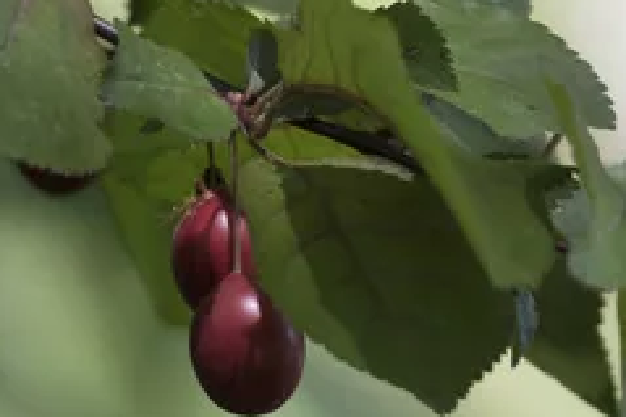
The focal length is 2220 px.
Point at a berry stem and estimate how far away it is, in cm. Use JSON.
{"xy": [234, 203], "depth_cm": 36.6}
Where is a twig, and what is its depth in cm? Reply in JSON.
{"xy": [349, 135], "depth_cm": 36.0}
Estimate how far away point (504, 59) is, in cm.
37.5
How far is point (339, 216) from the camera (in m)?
0.343
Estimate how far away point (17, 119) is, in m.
0.311
